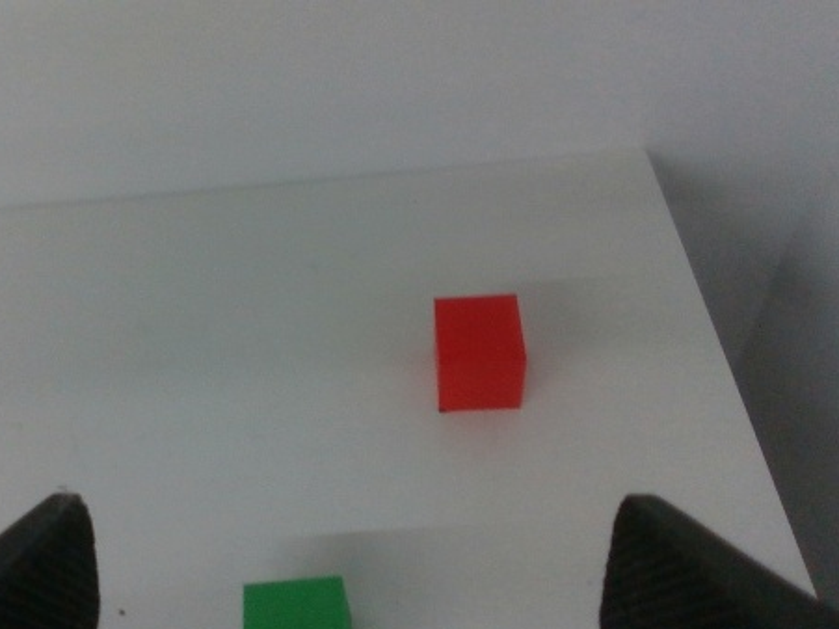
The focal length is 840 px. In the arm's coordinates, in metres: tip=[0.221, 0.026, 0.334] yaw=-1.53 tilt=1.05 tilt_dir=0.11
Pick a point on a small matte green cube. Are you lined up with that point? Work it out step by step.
Small matte green cube: pixel (296, 611)
Going straight down, the gripper lands: below the image
Error right in the image ≈ -0.043 m
Error up in the image ≈ 0.104 m
Image right, in the arm's axes = (cos(yaw), sin(yaw)) = (cos(-1.53), sin(-1.53)) = (0.041, -0.999)
Image up, in the arm's axes = (-sin(yaw), cos(yaw)) = (0.999, 0.041)
Move = error right * image right + error up * image up = -0.043 * (0.041, -0.999) + 0.104 * (0.999, 0.041) = (0.102, 0.047) m
Goal = tip + move = (0.221, 0.026) + (0.102, 0.047) = (0.323, 0.073) m
Distance to move = sqrt(0.102^2 + 0.047^2) = 0.112 m
Lined up (within 0.02 m)? 0.112 >= 0.02, so no
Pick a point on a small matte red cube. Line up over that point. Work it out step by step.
Small matte red cube: pixel (479, 324)
Going straight down, the gripper lands: below the image
Error right in the image ≈ 0.063 m
Error up in the image ≈ 0.269 m
Image right, in the arm's axes = (cos(yaw), sin(yaw)) = (cos(-1.53), sin(-1.53)) = (0.041, -0.999)
Image up, in the arm's axes = (-sin(yaw), cos(yaw)) = (0.999, 0.041)
Move = error right * image right + error up * image up = 0.063 * (0.041, -0.999) + 0.269 * (0.999, 0.041) = (0.271, -0.052) m
Goal = tip + move = (0.221, 0.026) + (0.271, -0.052) = (0.492, -0.026) m
Distance to move = sqrt(0.271^2 + (-0.052)^2) = 0.276 m
Lined up to begin with (within 0.02 m)? 0.276 >= 0.02, so no
